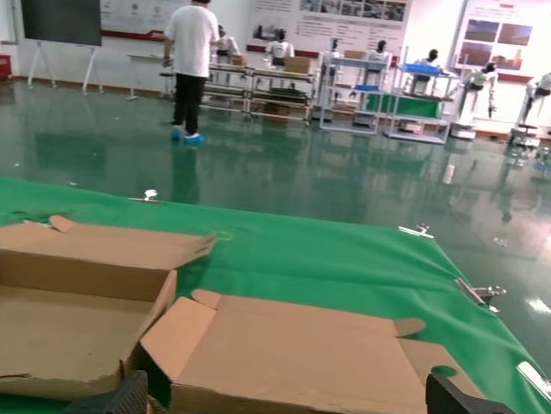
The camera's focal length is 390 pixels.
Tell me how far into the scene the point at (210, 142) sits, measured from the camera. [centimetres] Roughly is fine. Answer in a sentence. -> The distance between the lens and the point at (210, 142) is 469 cm.
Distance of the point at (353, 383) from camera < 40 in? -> yes
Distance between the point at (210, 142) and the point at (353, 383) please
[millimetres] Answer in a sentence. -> The segment joining the point at (210, 142) and the point at (353, 383) has a length of 4501 mm.
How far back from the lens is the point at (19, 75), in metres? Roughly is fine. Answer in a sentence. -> The estimated depth of the point at (19, 75) from the camera is 6.46 m.
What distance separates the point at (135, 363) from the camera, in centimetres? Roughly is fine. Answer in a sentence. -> From where the picture was taken, the point at (135, 363) is about 36 cm away.
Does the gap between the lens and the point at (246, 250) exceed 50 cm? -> yes
